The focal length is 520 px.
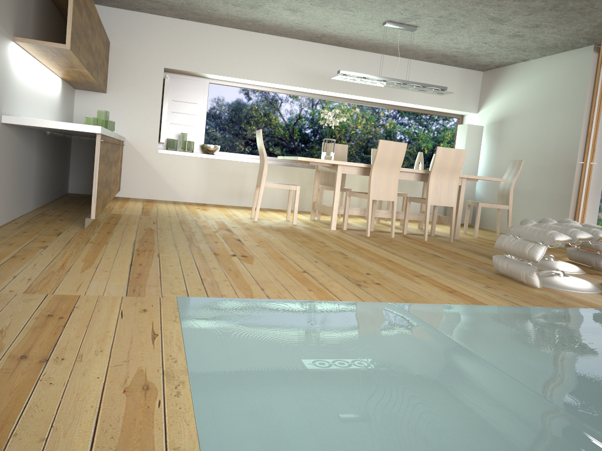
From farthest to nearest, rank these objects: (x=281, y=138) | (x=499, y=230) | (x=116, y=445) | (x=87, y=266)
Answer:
(x=281, y=138) > (x=499, y=230) > (x=87, y=266) > (x=116, y=445)

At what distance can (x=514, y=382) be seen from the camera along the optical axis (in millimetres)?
1778

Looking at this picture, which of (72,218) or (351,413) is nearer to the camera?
(351,413)

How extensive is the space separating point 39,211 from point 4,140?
3.89ft

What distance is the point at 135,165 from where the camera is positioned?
23.1 feet

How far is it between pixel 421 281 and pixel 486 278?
0.65 metres

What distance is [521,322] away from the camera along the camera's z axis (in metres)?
2.60

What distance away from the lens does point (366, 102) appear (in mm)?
8240

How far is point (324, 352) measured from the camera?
1.89 meters

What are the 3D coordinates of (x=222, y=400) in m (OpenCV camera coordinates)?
(-0.21, 0.52, 1.43)

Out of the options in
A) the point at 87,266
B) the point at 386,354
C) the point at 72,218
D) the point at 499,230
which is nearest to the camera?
the point at 386,354

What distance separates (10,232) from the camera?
142 inches

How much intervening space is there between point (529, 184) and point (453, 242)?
2065 mm

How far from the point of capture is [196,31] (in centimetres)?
705

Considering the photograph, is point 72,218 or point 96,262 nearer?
point 96,262

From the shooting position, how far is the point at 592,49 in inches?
245

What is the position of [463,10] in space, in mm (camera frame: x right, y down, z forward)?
(1702, -2087, 5458)

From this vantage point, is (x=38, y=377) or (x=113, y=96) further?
(x=113, y=96)

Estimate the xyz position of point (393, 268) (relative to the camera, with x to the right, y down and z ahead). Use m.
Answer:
(0.66, 0.42, 3.73)

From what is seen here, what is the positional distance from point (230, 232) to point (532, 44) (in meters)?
4.54

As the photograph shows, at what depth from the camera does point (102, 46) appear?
5964 mm

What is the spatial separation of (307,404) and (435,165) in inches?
175

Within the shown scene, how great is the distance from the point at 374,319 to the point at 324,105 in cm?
611
